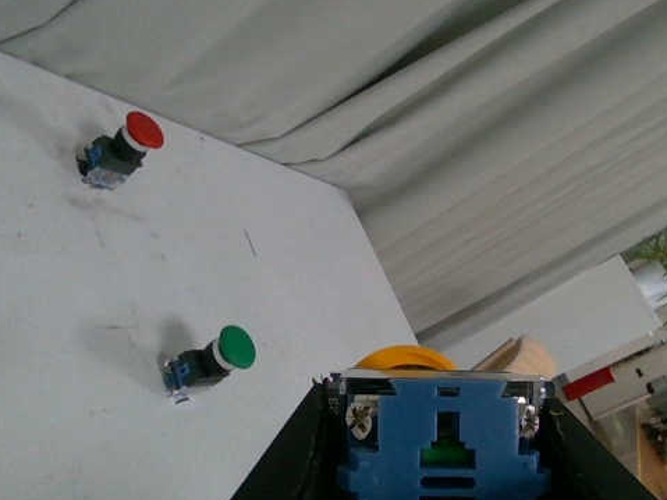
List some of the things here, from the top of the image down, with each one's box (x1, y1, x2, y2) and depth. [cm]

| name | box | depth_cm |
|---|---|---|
| red push button | [125, 111, 164, 149] | 48.1 |
| green push button | [217, 326, 256, 369] | 44.4 |

